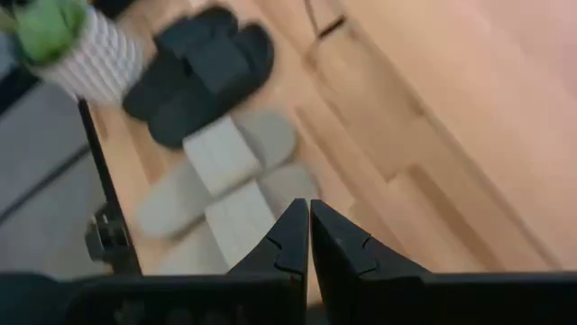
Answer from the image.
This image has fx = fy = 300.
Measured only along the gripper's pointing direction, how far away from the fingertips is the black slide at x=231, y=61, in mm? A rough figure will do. 331 mm.
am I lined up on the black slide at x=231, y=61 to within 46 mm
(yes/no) No.
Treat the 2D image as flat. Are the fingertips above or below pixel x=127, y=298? Above.
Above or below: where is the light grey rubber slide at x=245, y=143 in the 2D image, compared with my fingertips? Above.
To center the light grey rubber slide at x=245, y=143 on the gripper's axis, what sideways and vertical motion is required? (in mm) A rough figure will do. 64 mm left, 50 mm down.
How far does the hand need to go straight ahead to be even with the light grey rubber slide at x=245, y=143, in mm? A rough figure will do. 251 mm.
